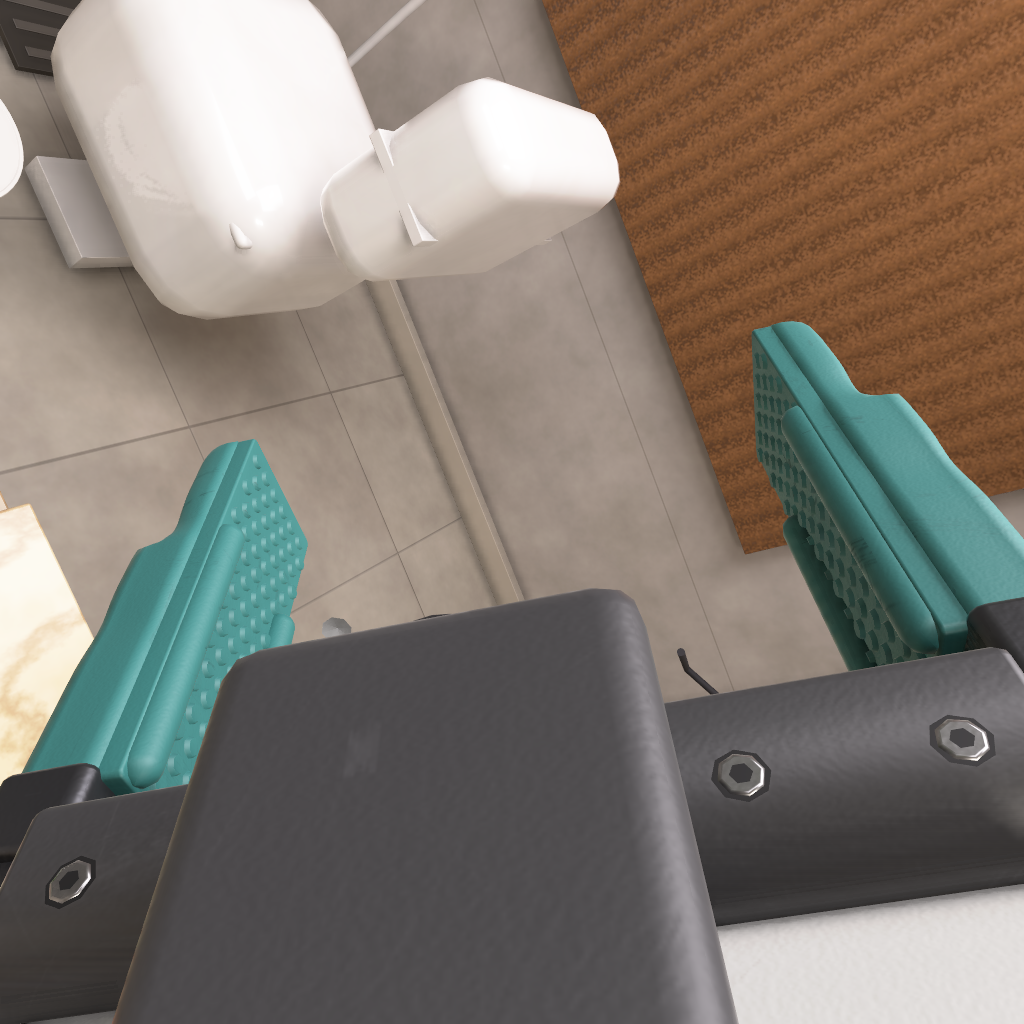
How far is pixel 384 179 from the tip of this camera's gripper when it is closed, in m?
1.057

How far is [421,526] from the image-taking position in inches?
86.57

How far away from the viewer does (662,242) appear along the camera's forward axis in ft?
5.968

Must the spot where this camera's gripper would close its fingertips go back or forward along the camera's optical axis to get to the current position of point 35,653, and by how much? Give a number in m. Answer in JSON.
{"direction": "forward", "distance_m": 0.304}

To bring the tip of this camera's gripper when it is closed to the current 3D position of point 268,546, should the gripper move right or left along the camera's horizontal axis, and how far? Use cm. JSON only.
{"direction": "left", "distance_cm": 4.5}

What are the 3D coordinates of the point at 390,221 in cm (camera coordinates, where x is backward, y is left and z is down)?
(-111.7, 17.1, -40.8)

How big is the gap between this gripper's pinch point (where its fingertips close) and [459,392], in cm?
214.6

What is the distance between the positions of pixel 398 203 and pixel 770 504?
1165 mm

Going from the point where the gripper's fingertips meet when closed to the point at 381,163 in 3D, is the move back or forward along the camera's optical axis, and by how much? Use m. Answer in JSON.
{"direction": "forward", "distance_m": 0.937}

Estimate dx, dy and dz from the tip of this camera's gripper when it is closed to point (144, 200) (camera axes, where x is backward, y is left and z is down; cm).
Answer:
(-112.4, 59.2, -48.9)

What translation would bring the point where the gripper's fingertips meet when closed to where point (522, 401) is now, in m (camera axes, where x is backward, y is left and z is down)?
(-2.028, -0.029, -0.290)

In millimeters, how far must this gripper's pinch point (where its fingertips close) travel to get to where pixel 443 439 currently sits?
2170

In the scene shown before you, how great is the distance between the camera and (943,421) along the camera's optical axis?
1.656 m

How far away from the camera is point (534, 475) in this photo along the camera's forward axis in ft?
7.334

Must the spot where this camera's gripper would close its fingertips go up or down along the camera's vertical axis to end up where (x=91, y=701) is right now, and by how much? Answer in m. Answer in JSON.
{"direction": "down", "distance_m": 0.038}

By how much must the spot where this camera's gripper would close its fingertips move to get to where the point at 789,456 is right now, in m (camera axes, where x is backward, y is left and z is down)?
(0.024, -0.047, 0.004)

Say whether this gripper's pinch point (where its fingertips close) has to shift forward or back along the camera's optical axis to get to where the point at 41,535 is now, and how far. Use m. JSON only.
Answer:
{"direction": "forward", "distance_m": 0.324}

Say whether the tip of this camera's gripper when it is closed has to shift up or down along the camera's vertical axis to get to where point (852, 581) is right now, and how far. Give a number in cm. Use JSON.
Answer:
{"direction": "down", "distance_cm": 2.3}

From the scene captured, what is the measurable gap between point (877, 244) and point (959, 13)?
1.342 feet

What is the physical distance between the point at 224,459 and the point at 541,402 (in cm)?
203.6
